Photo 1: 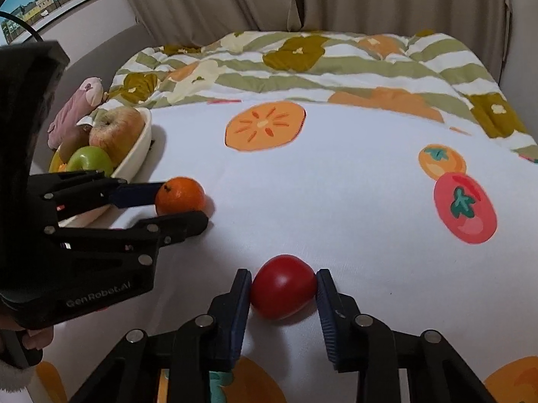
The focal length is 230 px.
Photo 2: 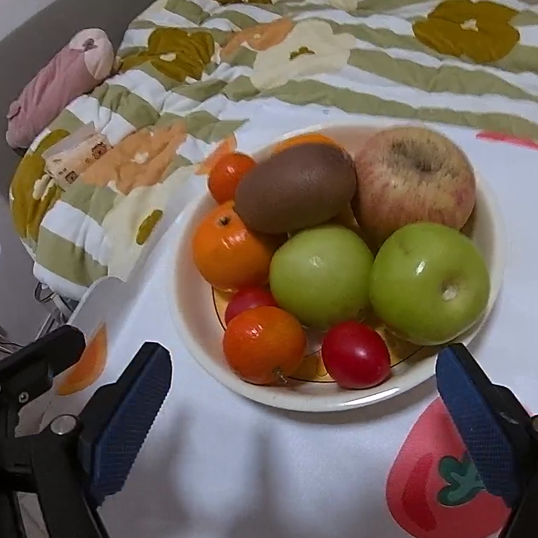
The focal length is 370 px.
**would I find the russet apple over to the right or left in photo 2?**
right

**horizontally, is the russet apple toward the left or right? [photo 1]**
left

